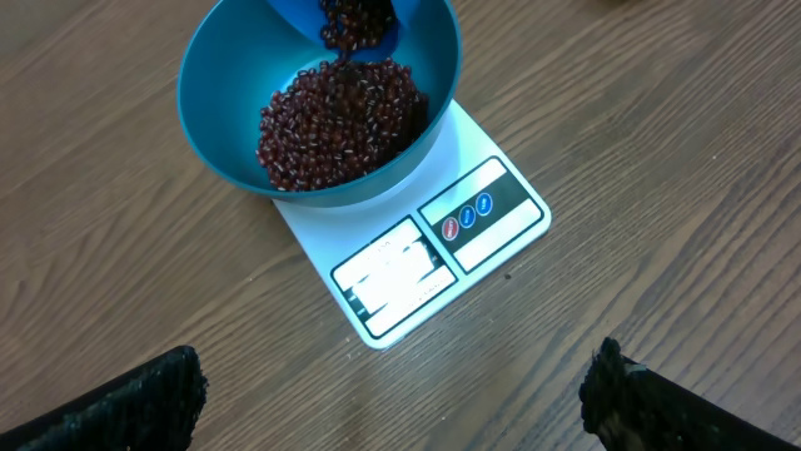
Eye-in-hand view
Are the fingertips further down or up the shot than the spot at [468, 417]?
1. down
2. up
2
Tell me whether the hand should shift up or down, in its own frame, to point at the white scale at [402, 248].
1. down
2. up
1
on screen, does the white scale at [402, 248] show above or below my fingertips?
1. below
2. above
2
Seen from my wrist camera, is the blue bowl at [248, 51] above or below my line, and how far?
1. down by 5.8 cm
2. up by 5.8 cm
2
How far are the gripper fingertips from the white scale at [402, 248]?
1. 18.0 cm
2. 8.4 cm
1
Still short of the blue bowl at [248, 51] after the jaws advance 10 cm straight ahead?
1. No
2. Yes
2
